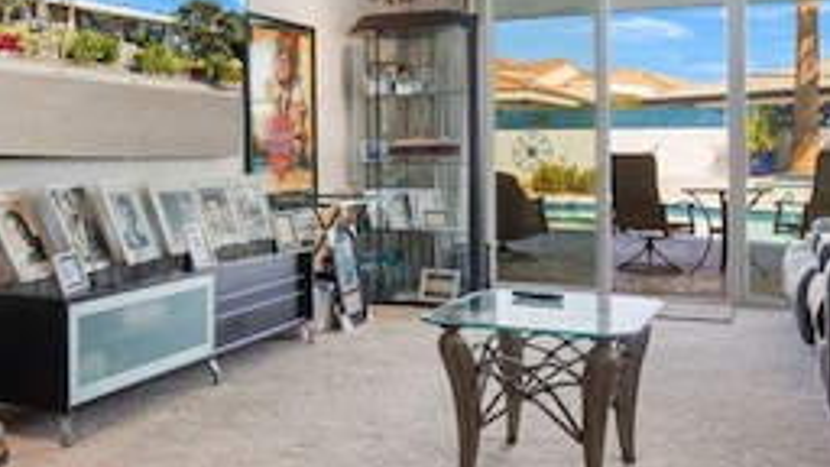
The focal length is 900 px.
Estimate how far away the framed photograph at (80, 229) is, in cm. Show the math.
Edges: (65, 185), (99, 272)
Physical size ≈ 39.6 cm
Size in pixels = √((99 − 65)² + (272 − 185)²) = 93 px
Depth = focal length × physical size ÷ size in pixels = 900 × 39.6 ÷ 93 = 383.2 cm
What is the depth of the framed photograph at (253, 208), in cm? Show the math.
Edges: (241, 176), (261, 241)
Physical size ≈ 37.4 cm
Size in pixels = √((261 − 241)² + (241 − 176)²) = 68 px
Depth = focal length × physical size ÷ size in pixels = 900 × 37.4 ÷ 68 = 495.0 cm
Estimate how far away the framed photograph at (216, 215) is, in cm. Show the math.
Edges: (210, 182), (228, 247)
Physical size ≈ 35.1 cm
Size in pixels = √((228 − 210)² + (247 − 182)²) = 67 px
Depth = focal length × physical size ÷ size in pixels = 900 × 35.1 ÷ 67 = 471.5 cm
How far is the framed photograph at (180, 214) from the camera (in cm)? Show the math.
Edges: (168, 182), (190, 251)
Physical size ≈ 35.5 cm
Size in pixels = √((190 − 168)² + (251 − 182)²) = 72 px
Depth = focal length × physical size ÷ size in pixels = 900 × 35.5 ÷ 72 = 443.8 cm
